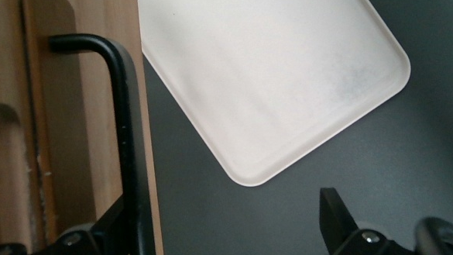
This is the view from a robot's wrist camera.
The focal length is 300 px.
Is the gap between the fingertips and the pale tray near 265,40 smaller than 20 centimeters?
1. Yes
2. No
2
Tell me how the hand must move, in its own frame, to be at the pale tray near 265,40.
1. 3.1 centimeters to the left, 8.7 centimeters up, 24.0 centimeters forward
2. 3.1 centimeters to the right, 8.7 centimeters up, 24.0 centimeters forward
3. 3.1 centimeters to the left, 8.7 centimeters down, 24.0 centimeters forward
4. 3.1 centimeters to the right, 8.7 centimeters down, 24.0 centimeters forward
2
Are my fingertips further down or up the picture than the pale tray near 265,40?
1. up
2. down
2
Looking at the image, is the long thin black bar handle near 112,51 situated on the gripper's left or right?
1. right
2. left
2
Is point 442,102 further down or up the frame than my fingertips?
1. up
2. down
1
